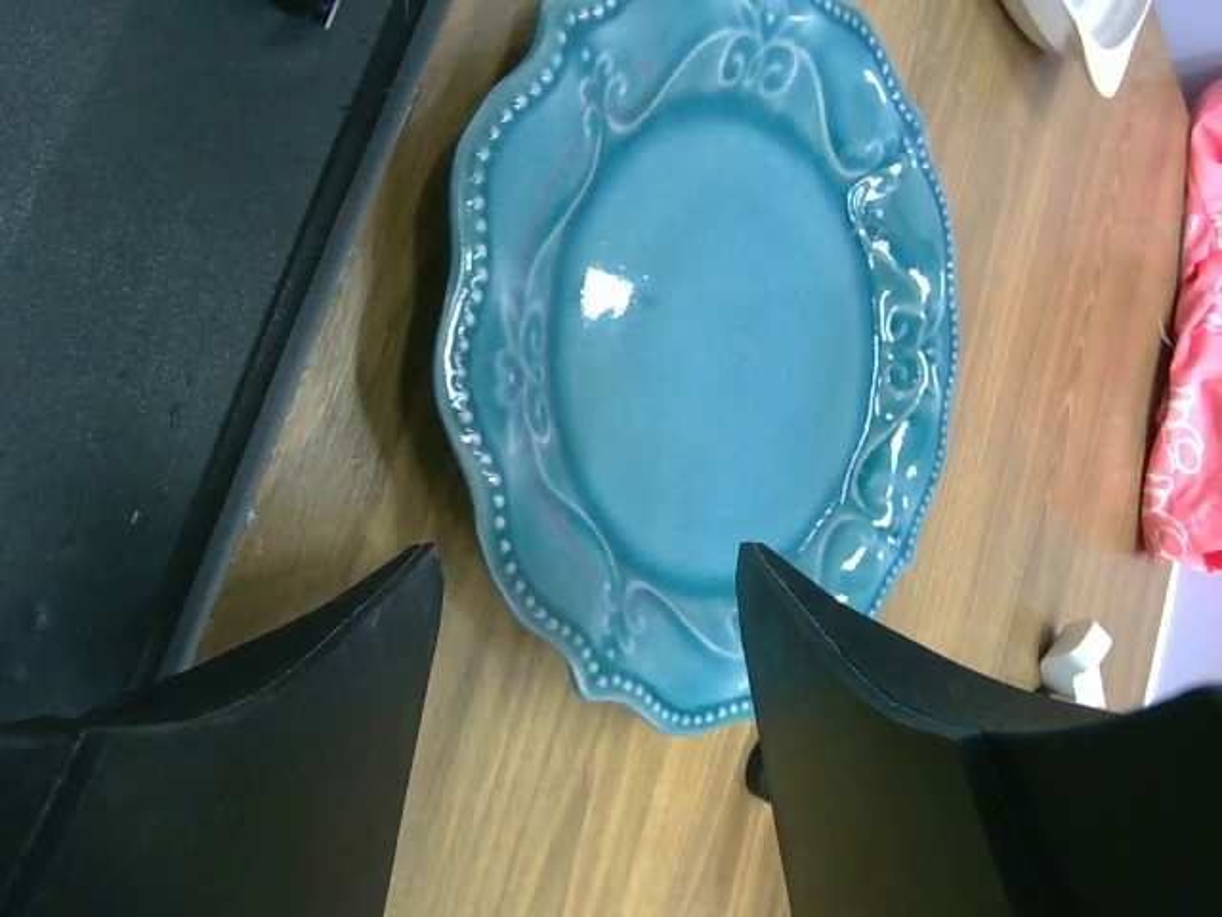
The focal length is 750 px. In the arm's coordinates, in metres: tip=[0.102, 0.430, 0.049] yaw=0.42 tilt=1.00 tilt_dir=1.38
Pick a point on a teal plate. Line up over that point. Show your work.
Teal plate: at (697, 344)
Going straight down, the gripper lands at: (546, 550)
Error right in the picture ≈ 0.062 m
Error up in the picture ≈ 0.045 m
Picture right, in the arm's axes = (cos(yaw), sin(yaw)) = (cos(0.42), sin(0.42)) = (0.913, 0.408)
Picture up, in the arm's axes = (-sin(yaw), cos(yaw)) = (-0.408, 0.913)
Move = error right × picture right + error up × picture up = 0.062 × (0.913, 0.408) + 0.045 × (-0.408, 0.913) = (0.038, 0.066) m
New position = tip + move = (0.102, 0.430) + (0.038, 0.066) = (0.140, 0.496) m
Length of the move = √(0.038² + 0.066²) = 0.076 m
Lined up already (within 0.02 m)? 0.076 ≥ 0.02, so no
